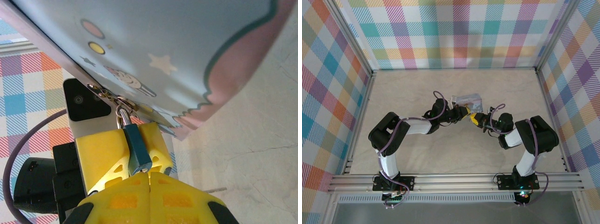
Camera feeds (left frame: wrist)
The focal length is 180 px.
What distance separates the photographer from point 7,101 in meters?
0.784

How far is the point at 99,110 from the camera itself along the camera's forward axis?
178mm

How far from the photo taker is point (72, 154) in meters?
0.155

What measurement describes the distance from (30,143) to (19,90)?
0.234 meters

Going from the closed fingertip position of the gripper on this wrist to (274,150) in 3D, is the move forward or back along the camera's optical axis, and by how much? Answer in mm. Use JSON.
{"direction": "forward", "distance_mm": 65}

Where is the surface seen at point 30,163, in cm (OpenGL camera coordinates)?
(-13.5, -5.9, -21.2)

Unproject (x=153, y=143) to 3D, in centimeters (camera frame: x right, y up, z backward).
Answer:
(0.3, -1.7, -9.9)

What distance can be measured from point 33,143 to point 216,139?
76.4 cm

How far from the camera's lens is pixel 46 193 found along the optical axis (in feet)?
0.661

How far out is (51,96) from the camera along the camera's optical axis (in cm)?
79.3

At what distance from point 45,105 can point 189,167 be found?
2.152ft

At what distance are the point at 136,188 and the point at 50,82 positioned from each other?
853 mm

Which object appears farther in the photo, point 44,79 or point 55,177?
point 44,79

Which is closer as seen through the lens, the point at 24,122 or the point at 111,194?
the point at 111,194

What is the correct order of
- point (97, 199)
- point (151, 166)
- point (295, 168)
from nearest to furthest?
point (97, 199), point (151, 166), point (295, 168)

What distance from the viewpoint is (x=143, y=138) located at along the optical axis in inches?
3.88

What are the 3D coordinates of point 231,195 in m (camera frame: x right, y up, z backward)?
(0.120, -0.117, -0.257)

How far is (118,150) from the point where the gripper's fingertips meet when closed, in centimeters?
2.2

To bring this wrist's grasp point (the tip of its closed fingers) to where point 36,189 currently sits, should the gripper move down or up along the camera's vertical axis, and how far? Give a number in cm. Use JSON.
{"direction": "down", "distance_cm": 5.0}

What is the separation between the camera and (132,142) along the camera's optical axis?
93mm

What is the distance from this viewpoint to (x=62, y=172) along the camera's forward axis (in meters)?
0.149

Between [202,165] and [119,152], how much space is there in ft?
1.042

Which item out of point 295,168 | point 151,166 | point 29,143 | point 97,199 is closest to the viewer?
point 97,199

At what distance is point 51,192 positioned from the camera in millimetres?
202

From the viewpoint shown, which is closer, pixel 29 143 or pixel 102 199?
pixel 102 199

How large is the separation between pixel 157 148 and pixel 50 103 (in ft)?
2.670

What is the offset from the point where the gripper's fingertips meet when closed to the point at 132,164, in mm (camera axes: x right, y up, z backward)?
(-9, 8, -2)
